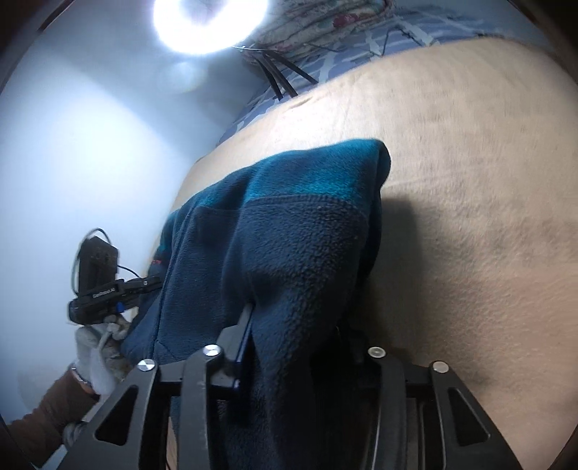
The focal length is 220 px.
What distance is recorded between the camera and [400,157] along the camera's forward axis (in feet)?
0.501

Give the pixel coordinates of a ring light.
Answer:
(212, 24)

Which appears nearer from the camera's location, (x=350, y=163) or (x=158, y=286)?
(x=350, y=163)

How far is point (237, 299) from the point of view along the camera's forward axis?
0.375ft

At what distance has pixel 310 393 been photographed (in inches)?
2.59

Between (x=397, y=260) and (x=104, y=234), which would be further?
(x=104, y=234)

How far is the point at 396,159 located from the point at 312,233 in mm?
122

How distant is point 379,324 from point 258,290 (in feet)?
0.243

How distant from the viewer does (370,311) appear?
0.406 ft

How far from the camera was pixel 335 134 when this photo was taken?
236 millimetres

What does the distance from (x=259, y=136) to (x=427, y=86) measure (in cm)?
31.9

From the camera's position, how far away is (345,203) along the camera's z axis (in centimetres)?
9.0

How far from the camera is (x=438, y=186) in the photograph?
0.396 ft

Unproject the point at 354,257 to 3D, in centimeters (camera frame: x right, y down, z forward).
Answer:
(2.8, 0.4, 9.0)

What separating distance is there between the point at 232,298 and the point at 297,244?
0.174ft

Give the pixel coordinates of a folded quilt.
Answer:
(325, 21)

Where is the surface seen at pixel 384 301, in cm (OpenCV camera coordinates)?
(5.7, 3.1, 12.0)

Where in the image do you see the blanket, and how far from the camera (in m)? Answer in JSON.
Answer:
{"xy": [469, 180], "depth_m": 0.106}

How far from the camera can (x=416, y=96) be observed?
17.1 centimetres
